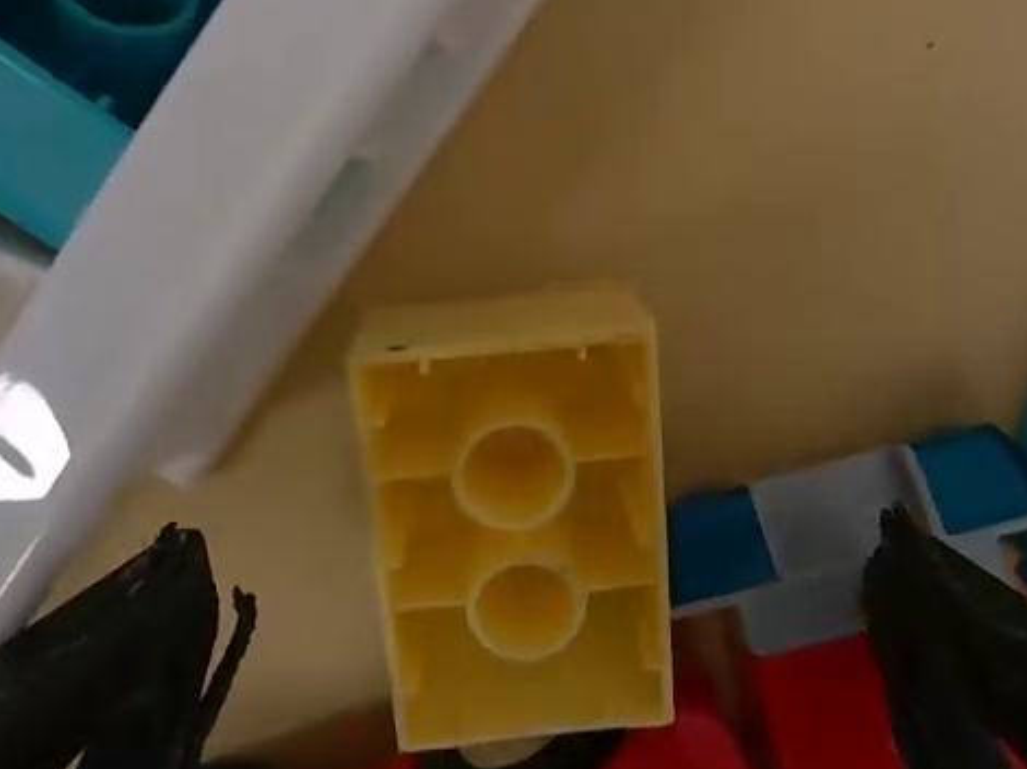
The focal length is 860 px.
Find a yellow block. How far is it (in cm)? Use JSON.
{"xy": [503, 411], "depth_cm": 9.3}
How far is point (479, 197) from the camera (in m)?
0.110
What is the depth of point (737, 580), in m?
0.104
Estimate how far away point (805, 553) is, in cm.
10.5
